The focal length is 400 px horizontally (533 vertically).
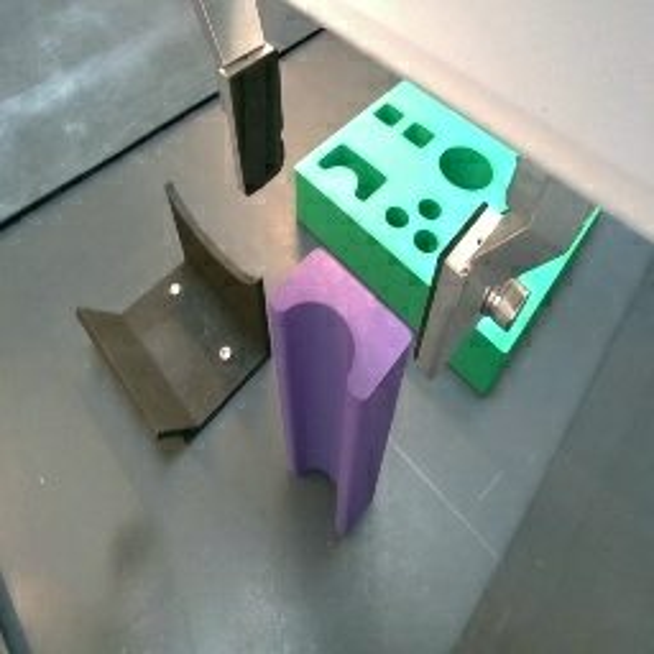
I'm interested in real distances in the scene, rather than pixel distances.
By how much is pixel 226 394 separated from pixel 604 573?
26.3 cm

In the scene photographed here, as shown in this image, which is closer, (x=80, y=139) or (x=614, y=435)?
(x=614, y=435)

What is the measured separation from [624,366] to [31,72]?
611 millimetres

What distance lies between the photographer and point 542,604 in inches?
9.03

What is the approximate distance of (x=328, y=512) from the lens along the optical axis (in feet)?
0.943

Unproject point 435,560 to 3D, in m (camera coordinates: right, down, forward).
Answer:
(0.080, 0.121, 0.273)

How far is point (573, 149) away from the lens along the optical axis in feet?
0.216

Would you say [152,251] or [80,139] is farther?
[80,139]

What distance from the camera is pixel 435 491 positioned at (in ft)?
0.964

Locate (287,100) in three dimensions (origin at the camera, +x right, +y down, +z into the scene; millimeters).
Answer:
(-42, -224, 524)

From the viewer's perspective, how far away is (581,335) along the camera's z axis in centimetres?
35.8

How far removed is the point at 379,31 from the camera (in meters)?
0.084

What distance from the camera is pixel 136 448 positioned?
308 millimetres

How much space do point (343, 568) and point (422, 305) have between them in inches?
6.52

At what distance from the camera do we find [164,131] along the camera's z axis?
19.48 inches

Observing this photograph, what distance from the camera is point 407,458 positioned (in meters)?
0.305

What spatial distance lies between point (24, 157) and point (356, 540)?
17.50 inches

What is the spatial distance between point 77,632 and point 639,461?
370 millimetres

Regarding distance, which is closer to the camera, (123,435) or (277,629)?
(277,629)

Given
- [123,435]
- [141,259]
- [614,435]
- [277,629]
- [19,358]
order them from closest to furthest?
[277,629], [614,435], [123,435], [19,358], [141,259]

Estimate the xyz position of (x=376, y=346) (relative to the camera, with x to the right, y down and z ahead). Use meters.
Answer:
(0.024, 0.006, 0.170)

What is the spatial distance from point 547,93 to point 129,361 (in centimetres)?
31.4

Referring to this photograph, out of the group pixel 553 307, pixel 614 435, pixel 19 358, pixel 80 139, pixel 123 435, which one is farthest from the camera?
pixel 80 139
